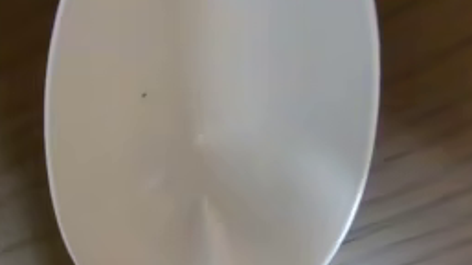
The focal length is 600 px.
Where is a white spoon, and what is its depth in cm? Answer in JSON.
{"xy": [213, 96], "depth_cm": 7.3}
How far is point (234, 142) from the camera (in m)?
0.076
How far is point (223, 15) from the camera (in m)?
0.069
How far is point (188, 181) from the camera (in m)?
0.078
